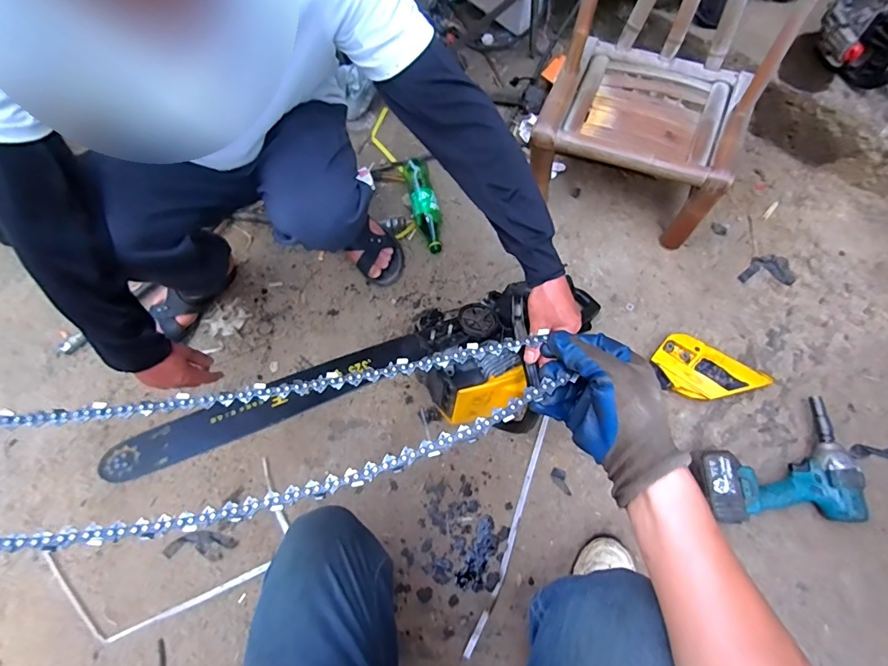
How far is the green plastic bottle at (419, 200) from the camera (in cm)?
102.4
